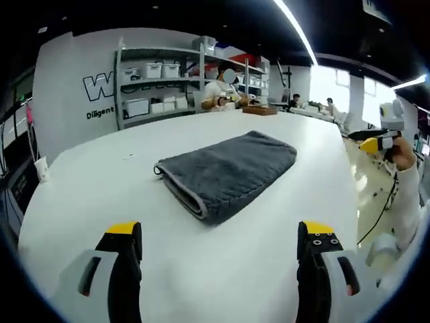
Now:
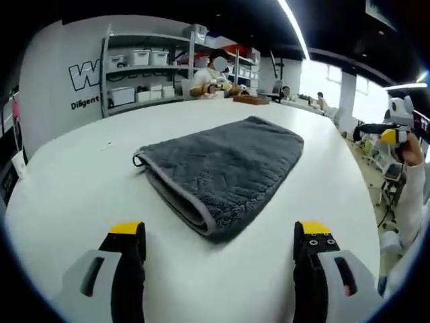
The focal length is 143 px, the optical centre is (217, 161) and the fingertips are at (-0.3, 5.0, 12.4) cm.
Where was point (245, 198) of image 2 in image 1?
[230, 196]
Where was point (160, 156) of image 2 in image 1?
[174, 167]
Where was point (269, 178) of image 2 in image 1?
[253, 183]
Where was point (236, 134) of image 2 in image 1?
[235, 148]
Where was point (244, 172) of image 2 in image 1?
[233, 179]
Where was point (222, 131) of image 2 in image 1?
[223, 146]
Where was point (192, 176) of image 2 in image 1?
[196, 181]
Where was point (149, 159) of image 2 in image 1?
[166, 169]
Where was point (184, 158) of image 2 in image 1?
[192, 169]
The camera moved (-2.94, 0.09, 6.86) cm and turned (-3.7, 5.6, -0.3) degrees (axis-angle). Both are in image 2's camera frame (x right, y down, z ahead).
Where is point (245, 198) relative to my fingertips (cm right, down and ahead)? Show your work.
Same point in image 1: (230, 196)
Lens distortion: small
Without the rotation = (230, 196) rotated by (3.7, -5.6, 0.3) degrees = (216, 186)
Parallax in x = 216 − 245 = -29 px
Pixels from centre = 216 − 217 = -1 px
Depth = (focal length × move right − pixels from centre × move ahead) ÷ parallax = (143 × (-2.94) − (-1) × 6.86) ÷ (-29) = (-420.42 − (-6.86)) ÷ (-29) = -413.56 ÷ (-29) = 14.3 cm
Right of the camera ≈ 2.9 cm
Down from the camera ≈ 3.8 cm
Offset = (right, down, depth) − fingertips = (2.9, 3.8, 14.3) − (-0.3, 5.0, 12.4) = (3.2, -1.2, 1.9) cm
Between the fingers? no
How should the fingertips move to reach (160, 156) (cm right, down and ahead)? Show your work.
Same point in image 1: (174, 167)
Lens distortion: small
Without the rotation = (174, 167) rotated by (3.7, -5.6, 0.3) degrees = (158, 158)
Parallax in x = 158 − 160 = -2 px, too small to triangulate
Depth ≈ 19.4 cm
Right of the camera ≈ -8.3 cm
Down from the camera ≈ -0.7 cm
Offset = (right, down, depth) − fingertips = (-8.3, -0.7, 19.4) − (-0.3, 5.0, 12.4) = (-8.0, -5.7, 7.0) cm
Between the fingers? no
